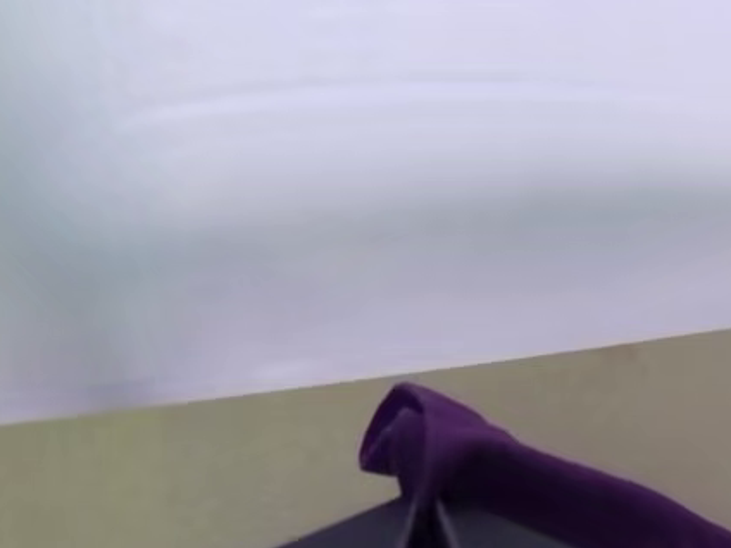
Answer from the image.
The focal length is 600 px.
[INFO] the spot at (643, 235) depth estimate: 0.576 m
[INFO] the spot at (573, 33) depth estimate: 0.423 m
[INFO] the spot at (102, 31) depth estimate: 0.354 m
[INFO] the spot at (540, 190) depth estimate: 0.518 m
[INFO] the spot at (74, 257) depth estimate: 0.460 m
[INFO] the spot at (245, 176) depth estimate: 0.457 m
